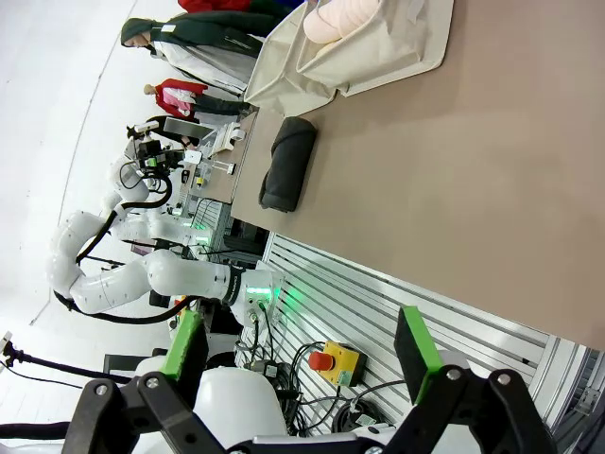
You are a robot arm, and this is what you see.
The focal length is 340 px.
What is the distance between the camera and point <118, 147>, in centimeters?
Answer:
366.0cm.
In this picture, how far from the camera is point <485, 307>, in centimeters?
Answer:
31.6cm.
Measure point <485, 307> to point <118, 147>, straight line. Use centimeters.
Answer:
427.8cm.
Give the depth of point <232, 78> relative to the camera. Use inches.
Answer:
70.7in.
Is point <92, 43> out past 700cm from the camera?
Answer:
No.
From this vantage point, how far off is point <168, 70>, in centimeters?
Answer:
382.6cm.
